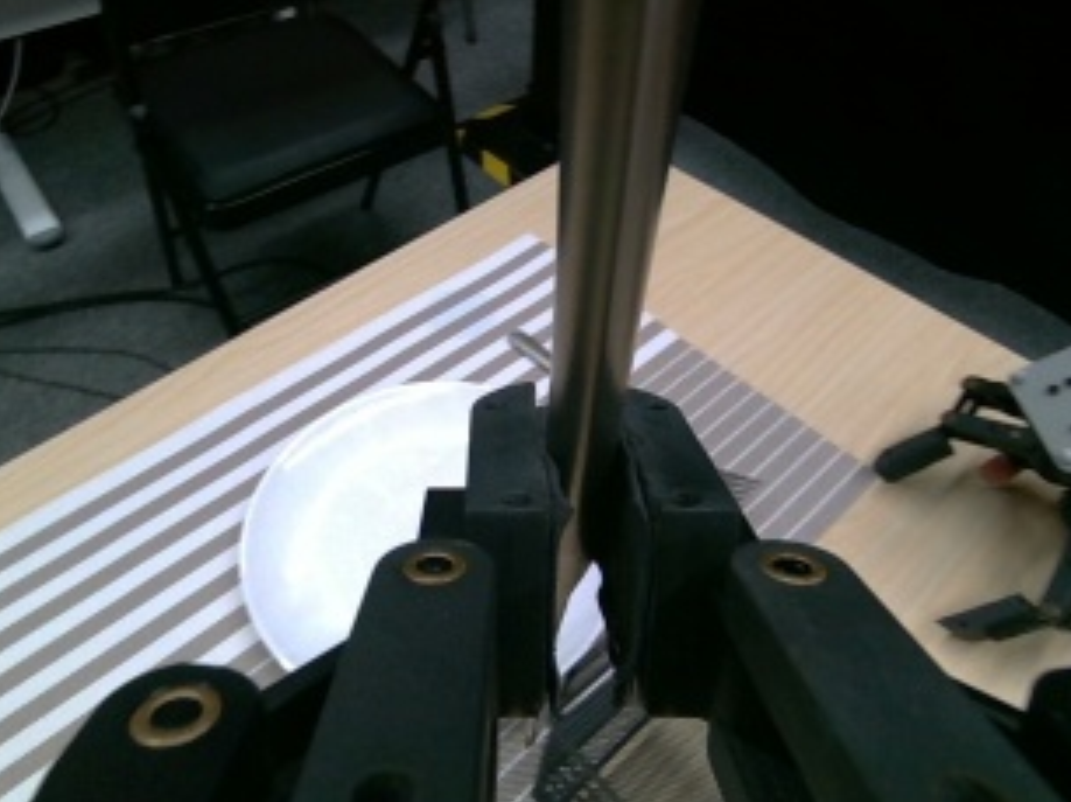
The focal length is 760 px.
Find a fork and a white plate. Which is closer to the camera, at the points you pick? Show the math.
Fork: at (526, 348), depth ≈ 50.0 cm
White plate: at (355, 471), depth ≈ 43.4 cm
Depths: 43.4 < 50.0
Closer: white plate
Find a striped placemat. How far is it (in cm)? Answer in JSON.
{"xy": [89, 597], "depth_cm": 39.2}
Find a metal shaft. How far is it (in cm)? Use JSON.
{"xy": [607, 152], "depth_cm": 6.1}
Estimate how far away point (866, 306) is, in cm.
53.1
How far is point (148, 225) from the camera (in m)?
1.625
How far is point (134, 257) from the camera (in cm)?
156.6
